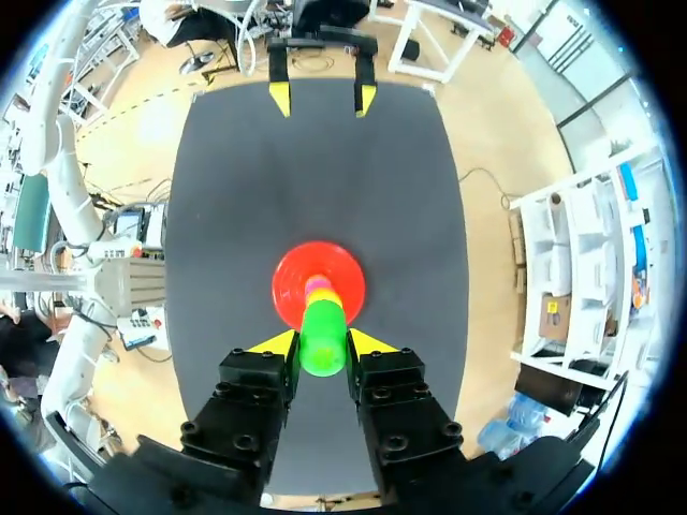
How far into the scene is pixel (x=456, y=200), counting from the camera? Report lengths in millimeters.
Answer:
Estimated at 463 mm.
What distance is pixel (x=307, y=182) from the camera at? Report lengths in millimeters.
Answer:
Maybe 443 mm.
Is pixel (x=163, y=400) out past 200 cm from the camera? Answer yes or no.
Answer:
no
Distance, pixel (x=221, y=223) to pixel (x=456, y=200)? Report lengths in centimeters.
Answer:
Estimated: 52.2 cm.
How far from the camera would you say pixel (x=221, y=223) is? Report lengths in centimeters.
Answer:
About 42.6 cm from the camera.
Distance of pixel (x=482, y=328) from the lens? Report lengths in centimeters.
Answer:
About 114.3 cm from the camera.
